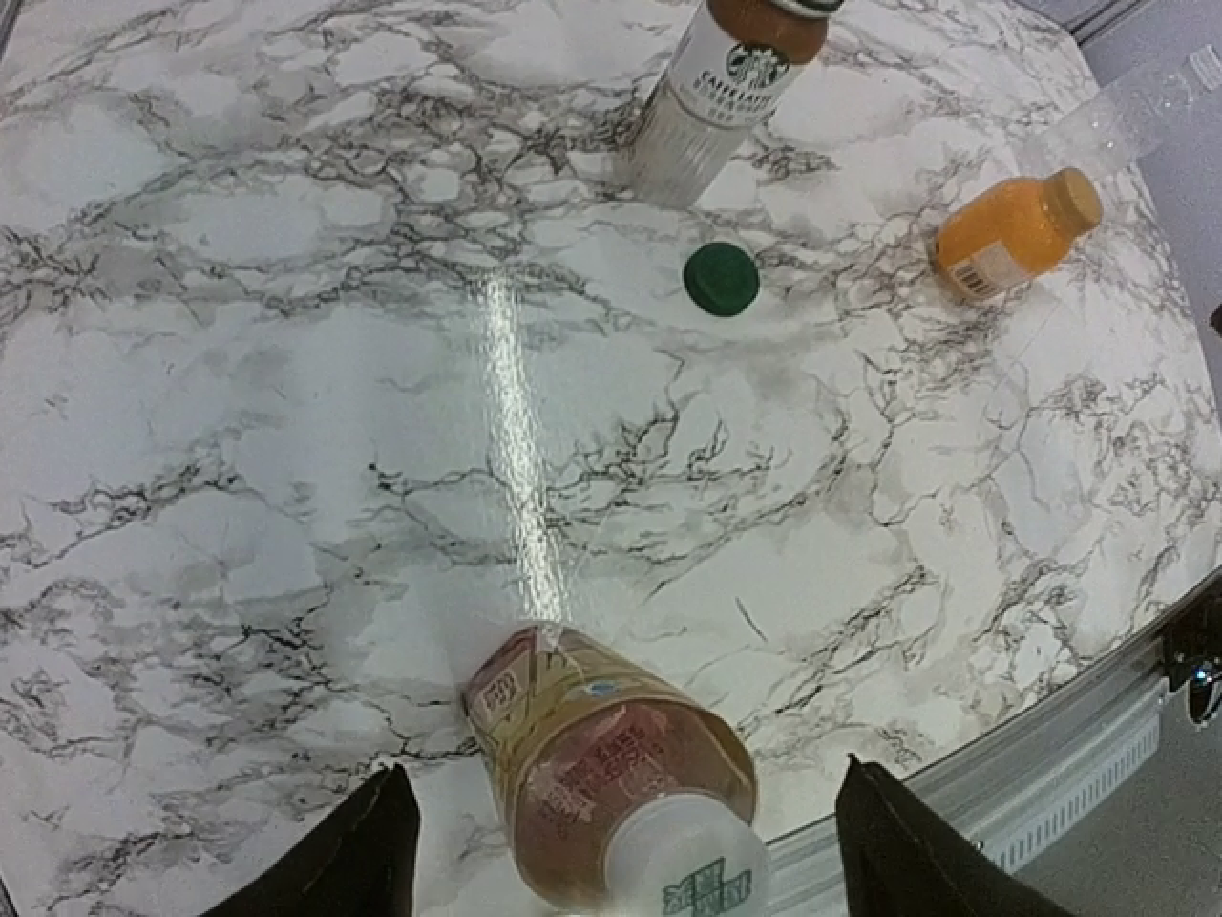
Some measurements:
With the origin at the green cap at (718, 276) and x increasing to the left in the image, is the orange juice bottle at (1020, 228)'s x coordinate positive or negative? negative
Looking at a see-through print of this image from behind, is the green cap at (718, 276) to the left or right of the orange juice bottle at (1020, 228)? right
